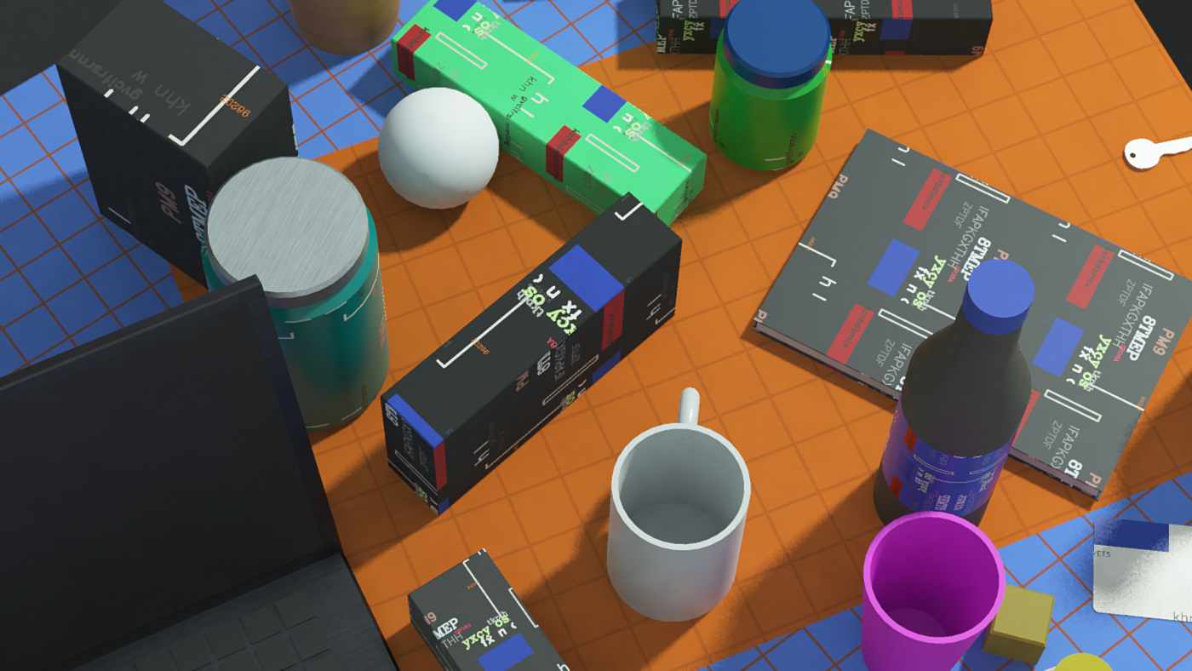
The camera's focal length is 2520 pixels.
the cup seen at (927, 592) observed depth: 1.28 m
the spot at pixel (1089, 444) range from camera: 1.34 m
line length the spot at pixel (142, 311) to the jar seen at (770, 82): 0.36 m
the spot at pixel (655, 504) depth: 1.32 m
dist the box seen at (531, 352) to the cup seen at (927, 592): 0.24 m
